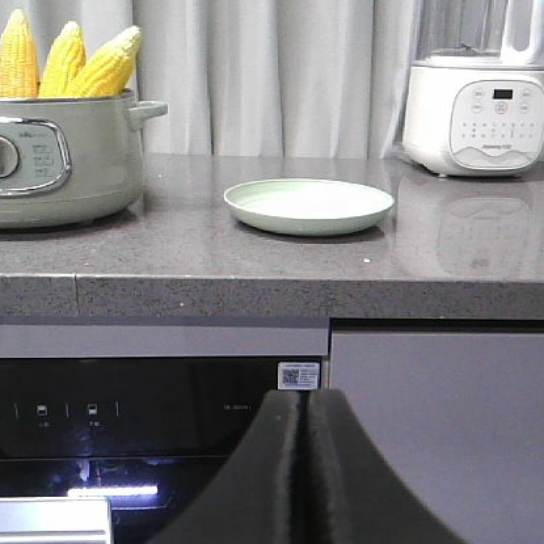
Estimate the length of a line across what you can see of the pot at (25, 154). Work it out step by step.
Physical span ≈ 12.4 cm
Edge pixels: (25, 227), (26, 99)
Span in pixels = √((26 - 25)² + (227 - 99)²) = 128 px
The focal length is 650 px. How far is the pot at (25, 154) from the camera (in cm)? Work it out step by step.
Distance = focal length × physical span / span in pixels = 650 × 12.4 / 128 = 63.0 cm
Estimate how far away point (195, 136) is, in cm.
114.9
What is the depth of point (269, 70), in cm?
110.8
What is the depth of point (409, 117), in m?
1.072
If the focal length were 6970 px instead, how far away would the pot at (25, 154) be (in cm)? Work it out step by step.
Distance = focal length × physical span / span in pixels = 6970 × 12.4 / 128 = 675.2 cm
